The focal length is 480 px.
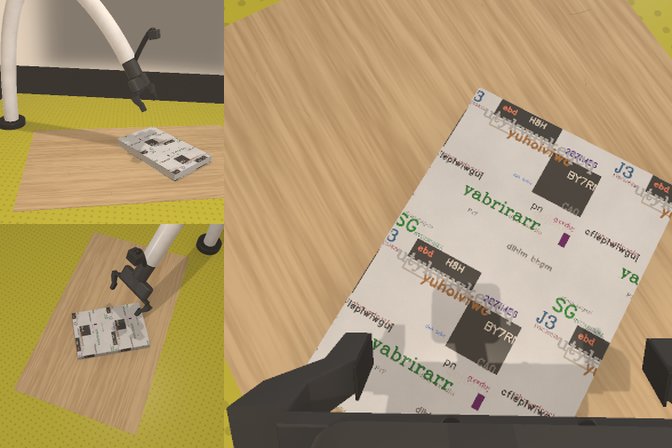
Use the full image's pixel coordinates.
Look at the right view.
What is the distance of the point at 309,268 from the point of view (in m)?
0.325

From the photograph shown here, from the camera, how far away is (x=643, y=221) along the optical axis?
30.3 cm

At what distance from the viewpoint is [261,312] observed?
31.7 cm

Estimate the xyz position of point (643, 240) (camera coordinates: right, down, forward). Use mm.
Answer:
(126, 11, 299)

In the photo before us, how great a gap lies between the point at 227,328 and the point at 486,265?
17.2cm

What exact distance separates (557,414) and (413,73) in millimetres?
258

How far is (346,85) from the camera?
36.5cm

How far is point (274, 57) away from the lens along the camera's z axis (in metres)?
0.374

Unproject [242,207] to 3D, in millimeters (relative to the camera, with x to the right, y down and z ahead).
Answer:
(-140, -11, 340)

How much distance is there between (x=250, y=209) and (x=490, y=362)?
0.635 ft

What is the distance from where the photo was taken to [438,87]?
1.187 feet

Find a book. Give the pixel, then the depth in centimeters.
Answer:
[504,271], 29.7 centimeters

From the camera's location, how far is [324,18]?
1.257ft

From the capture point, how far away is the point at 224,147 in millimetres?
354
